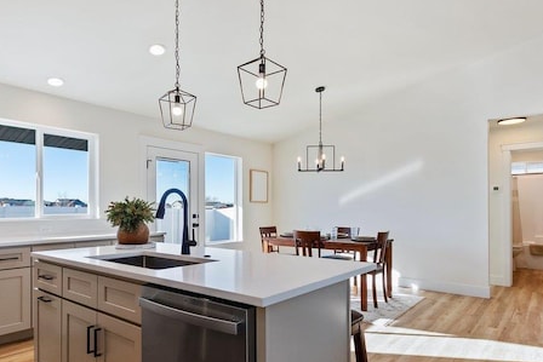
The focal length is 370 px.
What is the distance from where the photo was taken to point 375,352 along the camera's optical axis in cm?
295

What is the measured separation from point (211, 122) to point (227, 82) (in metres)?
1.17

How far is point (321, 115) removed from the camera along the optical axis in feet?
20.4

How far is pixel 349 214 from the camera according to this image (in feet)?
20.0

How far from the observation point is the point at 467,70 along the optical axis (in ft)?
17.0

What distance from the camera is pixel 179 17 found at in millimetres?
3180

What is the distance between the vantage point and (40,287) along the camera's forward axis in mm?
2209

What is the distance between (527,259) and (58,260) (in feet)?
25.7

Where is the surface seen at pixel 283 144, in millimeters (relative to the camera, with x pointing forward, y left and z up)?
(7022, -202, 666)

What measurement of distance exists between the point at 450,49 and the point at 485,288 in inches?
119

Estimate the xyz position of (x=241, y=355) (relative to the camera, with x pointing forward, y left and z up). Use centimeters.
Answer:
(116, 10, -57)

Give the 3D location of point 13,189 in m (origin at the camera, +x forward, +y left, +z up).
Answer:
(3.64, 2.65, -0.09)

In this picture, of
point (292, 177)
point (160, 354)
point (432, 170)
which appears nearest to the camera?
point (160, 354)

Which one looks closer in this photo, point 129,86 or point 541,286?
point 129,86

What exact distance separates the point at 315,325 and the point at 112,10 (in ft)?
9.25

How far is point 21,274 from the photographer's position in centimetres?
303

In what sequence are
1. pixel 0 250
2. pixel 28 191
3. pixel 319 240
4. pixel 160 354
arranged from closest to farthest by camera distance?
pixel 160 354, pixel 0 250, pixel 28 191, pixel 319 240

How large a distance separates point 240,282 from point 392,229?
4763 mm

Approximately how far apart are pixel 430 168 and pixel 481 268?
4.84 feet

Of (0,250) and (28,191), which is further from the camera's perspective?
(28,191)

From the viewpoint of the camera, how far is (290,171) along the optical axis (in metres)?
6.88

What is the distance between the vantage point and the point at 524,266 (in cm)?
706

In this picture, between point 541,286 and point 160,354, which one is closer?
point 160,354
